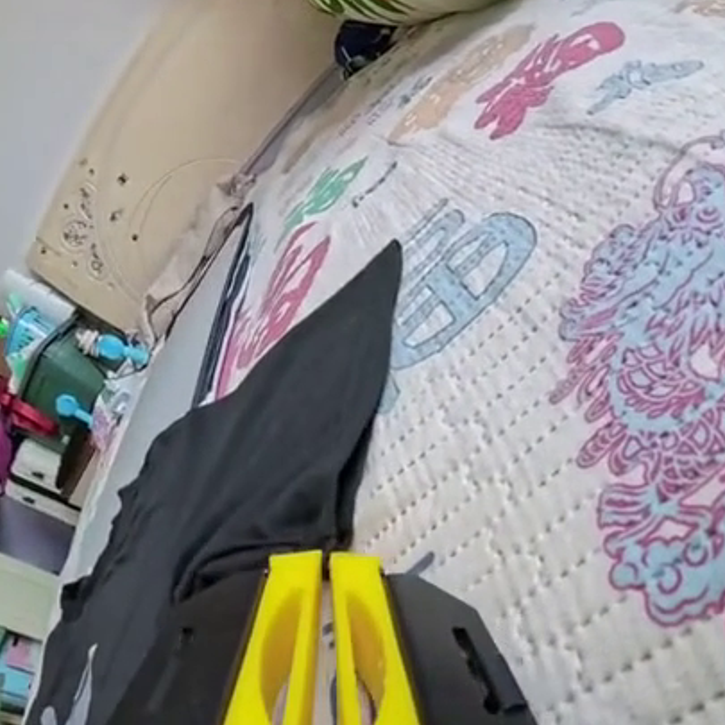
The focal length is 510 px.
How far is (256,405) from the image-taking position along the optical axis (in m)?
0.33

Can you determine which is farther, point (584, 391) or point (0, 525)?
point (0, 525)

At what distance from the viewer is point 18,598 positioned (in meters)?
2.18

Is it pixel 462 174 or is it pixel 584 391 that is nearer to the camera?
pixel 584 391

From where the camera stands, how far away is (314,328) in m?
0.34

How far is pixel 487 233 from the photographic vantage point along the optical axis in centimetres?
24.8

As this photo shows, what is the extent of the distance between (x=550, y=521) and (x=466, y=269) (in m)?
0.15

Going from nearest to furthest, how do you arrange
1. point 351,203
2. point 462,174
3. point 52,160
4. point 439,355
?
point 439,355
point 462,174
point 351,203
point 52,160

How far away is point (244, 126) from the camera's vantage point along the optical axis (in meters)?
1.81

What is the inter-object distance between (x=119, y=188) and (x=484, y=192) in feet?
6.46

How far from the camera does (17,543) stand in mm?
2563

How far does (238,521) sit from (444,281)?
0.515 feet

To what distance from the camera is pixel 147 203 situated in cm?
190.5

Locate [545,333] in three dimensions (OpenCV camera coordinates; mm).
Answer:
(60, -12, 170)

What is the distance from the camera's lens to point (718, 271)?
13.0 cm

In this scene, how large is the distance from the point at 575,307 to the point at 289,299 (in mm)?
320

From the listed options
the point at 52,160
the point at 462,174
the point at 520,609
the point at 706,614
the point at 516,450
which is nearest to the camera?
the point at 706,614

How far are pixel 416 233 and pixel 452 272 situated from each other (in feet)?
0.26

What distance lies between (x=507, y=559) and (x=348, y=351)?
0.561 ft

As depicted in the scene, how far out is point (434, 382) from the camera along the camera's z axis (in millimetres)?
203

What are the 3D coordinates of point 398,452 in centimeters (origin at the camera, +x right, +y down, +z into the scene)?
(1.4, 3.3, 19.2)

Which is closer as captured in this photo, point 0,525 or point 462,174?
point 462,174

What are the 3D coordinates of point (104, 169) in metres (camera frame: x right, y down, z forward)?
(-0.941, -0.817, 1.845)
